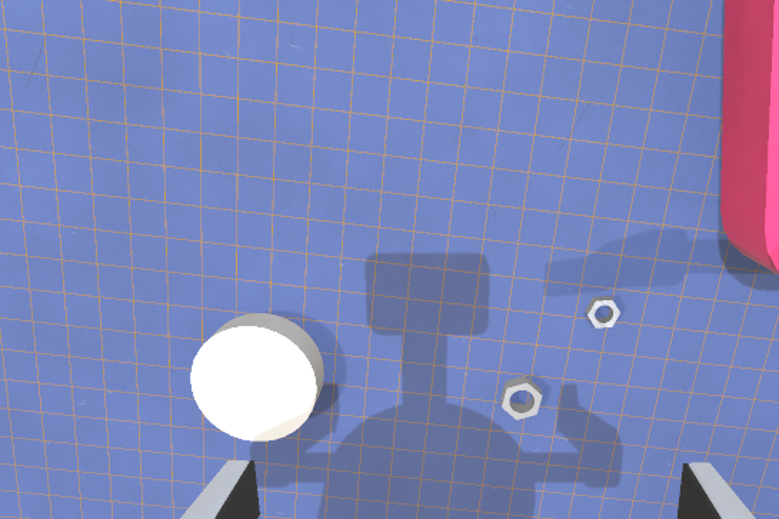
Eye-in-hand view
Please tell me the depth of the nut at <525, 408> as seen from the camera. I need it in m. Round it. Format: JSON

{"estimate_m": 0.25}

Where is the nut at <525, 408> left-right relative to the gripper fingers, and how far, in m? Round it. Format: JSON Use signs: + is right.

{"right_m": 0.02}

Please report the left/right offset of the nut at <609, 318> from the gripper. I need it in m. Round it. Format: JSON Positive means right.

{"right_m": 0.05}

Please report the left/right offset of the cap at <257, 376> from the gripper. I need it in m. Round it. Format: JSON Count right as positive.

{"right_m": -0.07}

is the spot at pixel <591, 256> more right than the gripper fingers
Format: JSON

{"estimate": true}

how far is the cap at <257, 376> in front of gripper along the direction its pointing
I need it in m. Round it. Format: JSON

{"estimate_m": 0.11}

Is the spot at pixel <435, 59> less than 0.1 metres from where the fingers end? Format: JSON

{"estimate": false}

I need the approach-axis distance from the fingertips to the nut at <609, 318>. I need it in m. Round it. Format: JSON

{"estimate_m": 0.12}

